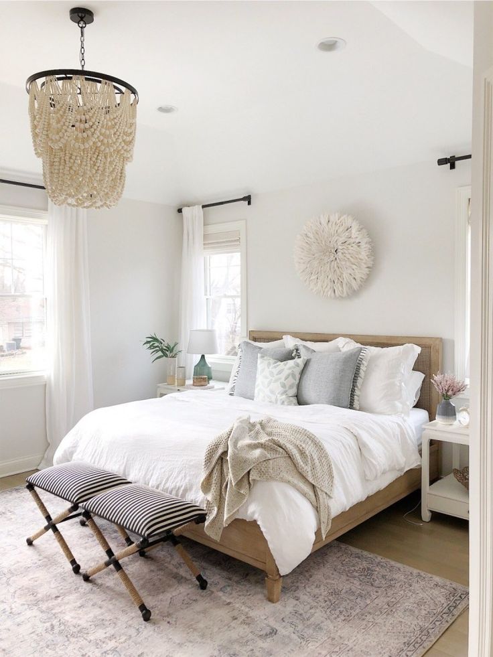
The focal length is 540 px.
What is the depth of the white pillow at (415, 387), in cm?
392.6
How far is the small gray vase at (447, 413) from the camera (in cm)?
354.7
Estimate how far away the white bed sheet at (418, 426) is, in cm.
377.0
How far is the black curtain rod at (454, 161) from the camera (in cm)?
381.2
